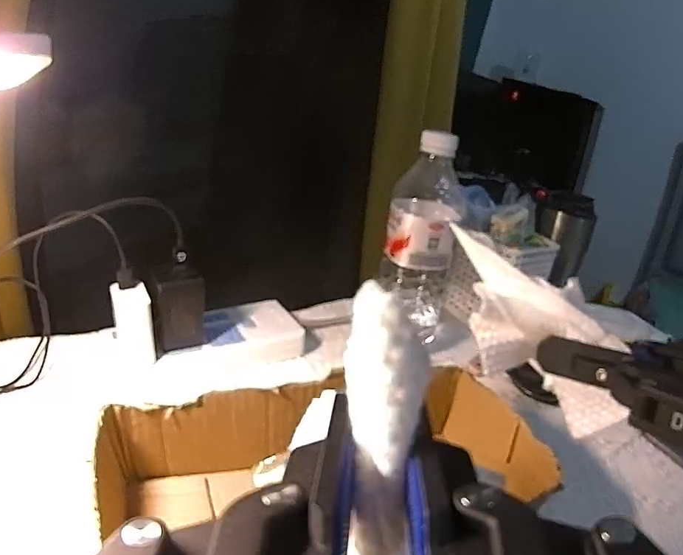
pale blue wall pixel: column 637, row 42
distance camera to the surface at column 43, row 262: 62.1cm
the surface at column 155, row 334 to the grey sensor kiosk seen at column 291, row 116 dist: No grey sensor kiosk in view
